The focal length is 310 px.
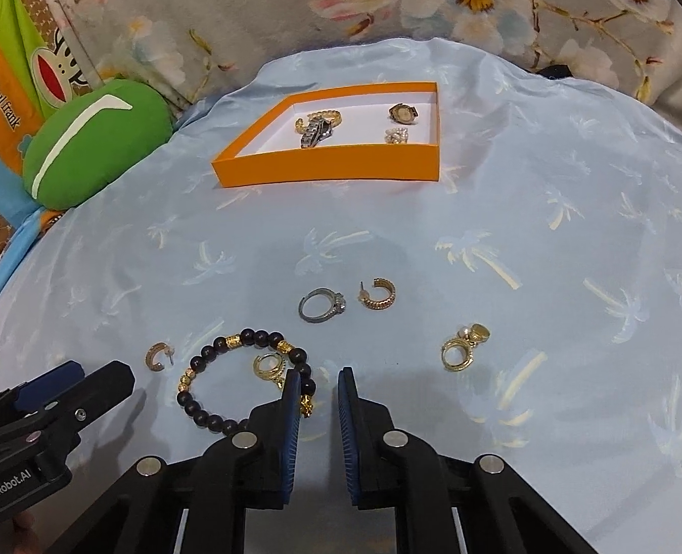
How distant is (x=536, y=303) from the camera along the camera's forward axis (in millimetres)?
138

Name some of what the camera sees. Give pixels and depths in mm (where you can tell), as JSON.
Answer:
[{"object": "green cushion", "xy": [91, 140], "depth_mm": 411}, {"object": "gold earring", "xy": [270, 366], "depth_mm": 141}, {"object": "silver ring", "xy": [321, 304]}, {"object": "orange box", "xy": [329, 167], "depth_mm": 244}]

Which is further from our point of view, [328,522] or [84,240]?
[84,240]

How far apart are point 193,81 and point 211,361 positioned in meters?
0.61

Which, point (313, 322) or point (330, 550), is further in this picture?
point (313, 322)

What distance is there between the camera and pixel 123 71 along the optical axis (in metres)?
0.47

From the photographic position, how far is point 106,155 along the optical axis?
43.2 cm

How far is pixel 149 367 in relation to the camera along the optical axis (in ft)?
0.49

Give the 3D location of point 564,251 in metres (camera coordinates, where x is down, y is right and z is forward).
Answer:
(-0.019, 0.139, 0.158)

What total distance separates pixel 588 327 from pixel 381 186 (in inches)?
6.81

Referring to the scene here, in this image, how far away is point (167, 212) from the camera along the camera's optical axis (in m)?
0.28

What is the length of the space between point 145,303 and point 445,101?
39.3 cm

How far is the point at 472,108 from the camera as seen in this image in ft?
1.04

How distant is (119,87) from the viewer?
0.46 meters

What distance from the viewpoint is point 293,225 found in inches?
8.53

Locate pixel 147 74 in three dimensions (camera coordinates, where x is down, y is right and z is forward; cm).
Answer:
(-44.8, -39.7, 46.8)

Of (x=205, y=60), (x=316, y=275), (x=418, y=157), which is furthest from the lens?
(x=205, y=60)

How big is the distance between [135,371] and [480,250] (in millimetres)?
216
